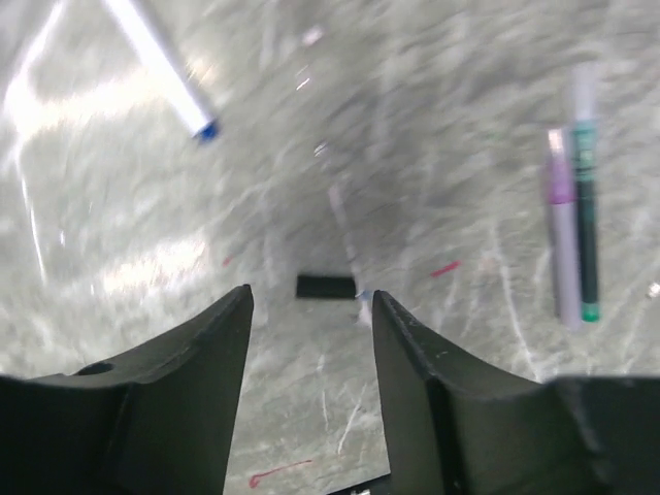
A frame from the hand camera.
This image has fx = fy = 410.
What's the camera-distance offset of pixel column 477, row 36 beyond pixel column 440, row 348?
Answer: 8.8 centimetres
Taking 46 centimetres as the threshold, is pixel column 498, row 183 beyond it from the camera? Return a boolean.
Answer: False
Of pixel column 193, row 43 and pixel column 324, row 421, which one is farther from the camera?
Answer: Pixel column 324, row 421
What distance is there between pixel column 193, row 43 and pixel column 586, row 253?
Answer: 21.8 centimetres
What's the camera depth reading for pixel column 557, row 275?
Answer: 22.3 centimetres
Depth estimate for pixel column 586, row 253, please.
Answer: 21.4 centimetres
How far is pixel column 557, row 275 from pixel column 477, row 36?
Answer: 13.3 centimetres
